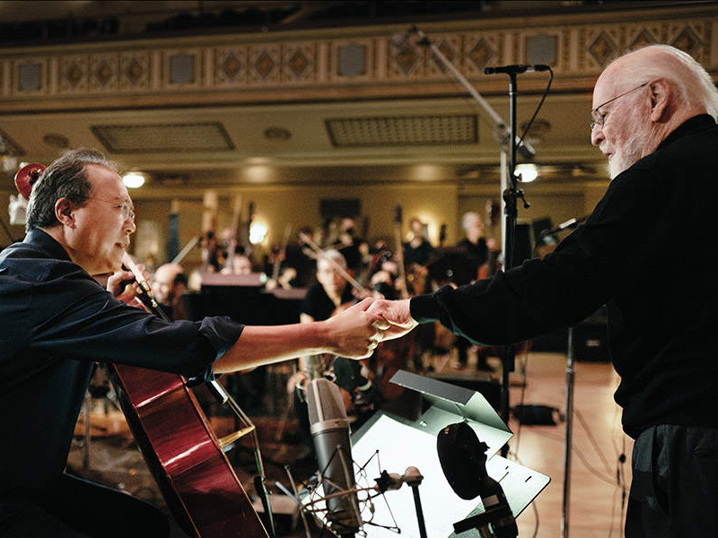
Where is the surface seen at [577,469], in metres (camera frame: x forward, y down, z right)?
(4.00, 1.38, 1.51)

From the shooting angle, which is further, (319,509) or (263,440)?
(263,440)

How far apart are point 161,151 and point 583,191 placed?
878 centimetres

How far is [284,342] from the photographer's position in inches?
62.1

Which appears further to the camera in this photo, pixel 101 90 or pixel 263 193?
pixel 263 193

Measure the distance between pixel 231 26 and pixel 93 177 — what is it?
936 cm

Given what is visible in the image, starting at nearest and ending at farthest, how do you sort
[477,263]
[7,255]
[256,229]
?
[7,255] < [477,263] < [256,229]

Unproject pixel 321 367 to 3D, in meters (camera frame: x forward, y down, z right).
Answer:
(3.57, 0.61, -0.23)

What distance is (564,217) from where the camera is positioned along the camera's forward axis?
12.3m

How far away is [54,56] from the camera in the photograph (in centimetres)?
1050

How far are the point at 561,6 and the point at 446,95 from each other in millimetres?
2142

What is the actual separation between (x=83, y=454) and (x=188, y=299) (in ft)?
4.56

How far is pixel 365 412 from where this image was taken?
341cm

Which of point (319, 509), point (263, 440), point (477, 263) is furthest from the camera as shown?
point (477, 263)

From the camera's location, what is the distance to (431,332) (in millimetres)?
6476

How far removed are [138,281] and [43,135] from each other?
10.4 m

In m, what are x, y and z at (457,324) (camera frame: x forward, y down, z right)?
(1.49, 0.14, 0.25)

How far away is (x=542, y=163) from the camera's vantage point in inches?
410

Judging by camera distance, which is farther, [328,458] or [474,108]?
[474,108]

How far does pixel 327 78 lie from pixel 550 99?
3690 mm

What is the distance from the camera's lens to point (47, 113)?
10672 mm

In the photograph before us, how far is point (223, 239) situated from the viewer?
28.5 feet

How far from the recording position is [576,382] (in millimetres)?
7110
